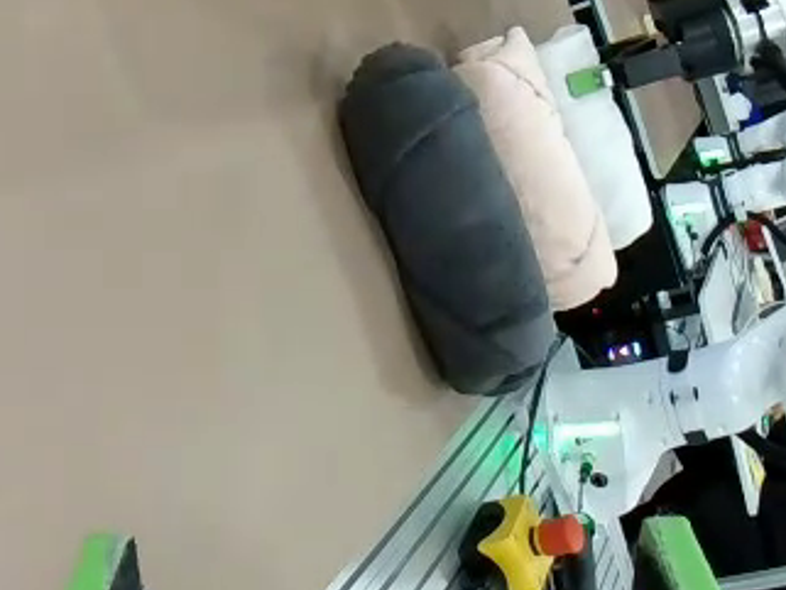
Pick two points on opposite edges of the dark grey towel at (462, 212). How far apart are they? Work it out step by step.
Actual size ≈ 7.7 cm
Edges: (390, 243), (512, 192)
Size in the image = sqrt((512 - 390)^2 + (243 - 192)^2) = 132 px
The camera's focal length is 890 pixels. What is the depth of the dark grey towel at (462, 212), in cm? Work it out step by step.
Distance = focal length * actual size / size in the image = 890 * 7.7 / 132 = 51.9 cm
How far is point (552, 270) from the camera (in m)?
0.659
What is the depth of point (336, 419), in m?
0.435
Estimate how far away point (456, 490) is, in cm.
83.2
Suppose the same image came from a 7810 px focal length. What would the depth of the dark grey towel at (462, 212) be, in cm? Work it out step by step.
Distance = focal length * actual size / size in the image = 7810 * 7.7 / 132 = 455.6 cm
